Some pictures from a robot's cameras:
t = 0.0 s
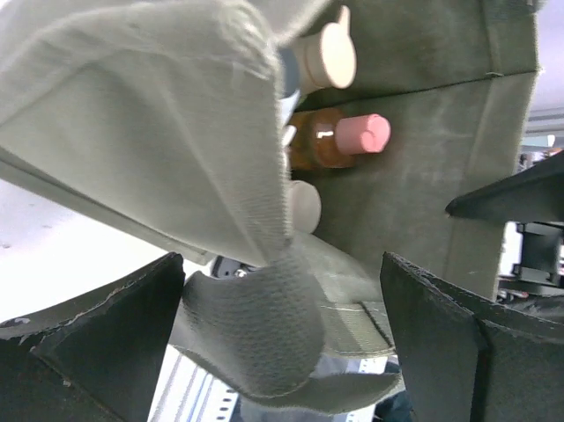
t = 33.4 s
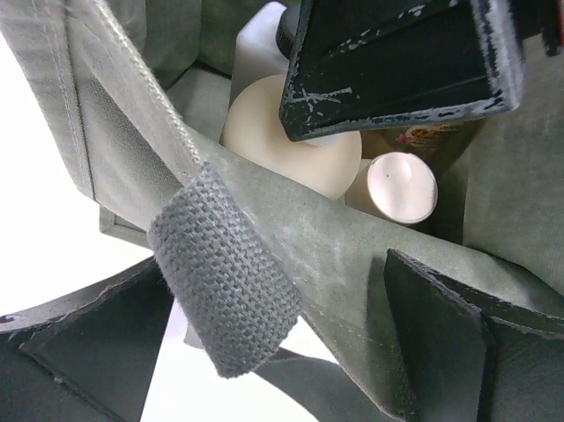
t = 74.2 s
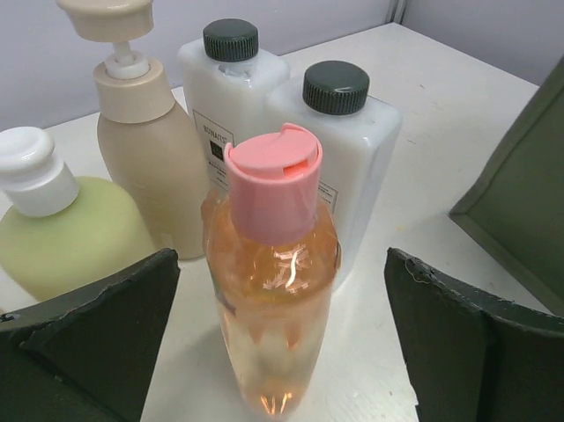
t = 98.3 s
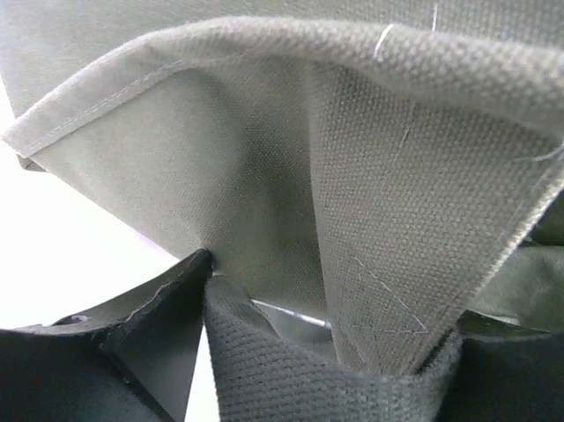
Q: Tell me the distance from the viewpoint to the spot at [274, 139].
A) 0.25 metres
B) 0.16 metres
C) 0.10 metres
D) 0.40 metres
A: C)
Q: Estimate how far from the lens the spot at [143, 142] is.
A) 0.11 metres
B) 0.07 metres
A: A)
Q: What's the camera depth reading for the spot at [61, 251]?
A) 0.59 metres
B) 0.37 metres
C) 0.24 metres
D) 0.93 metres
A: C)
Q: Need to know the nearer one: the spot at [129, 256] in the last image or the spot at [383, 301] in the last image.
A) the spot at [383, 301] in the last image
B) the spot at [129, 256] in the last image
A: A)
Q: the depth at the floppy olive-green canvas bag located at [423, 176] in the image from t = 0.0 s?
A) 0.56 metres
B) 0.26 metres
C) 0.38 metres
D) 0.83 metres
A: B)
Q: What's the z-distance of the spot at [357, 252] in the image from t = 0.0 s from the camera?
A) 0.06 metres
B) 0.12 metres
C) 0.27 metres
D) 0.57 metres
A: C)
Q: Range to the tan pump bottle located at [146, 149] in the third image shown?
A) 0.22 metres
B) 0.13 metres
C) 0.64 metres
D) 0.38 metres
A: A)
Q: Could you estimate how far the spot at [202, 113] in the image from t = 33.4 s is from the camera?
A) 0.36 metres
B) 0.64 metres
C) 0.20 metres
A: A)
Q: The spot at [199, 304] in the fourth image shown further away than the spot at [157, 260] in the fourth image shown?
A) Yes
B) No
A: B)
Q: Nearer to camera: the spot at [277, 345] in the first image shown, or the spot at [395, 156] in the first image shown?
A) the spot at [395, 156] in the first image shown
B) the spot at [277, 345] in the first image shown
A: B)
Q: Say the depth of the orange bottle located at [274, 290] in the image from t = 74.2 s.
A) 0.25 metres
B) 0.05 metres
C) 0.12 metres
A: C)
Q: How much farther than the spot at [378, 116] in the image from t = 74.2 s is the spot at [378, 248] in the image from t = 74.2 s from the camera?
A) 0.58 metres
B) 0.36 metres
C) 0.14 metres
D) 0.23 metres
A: C)
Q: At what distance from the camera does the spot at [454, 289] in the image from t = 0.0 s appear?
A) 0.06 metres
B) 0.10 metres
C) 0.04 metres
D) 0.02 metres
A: B)
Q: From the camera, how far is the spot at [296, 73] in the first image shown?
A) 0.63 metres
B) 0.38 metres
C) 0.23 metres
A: C)
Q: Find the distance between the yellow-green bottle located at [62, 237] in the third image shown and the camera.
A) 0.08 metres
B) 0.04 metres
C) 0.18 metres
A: C)
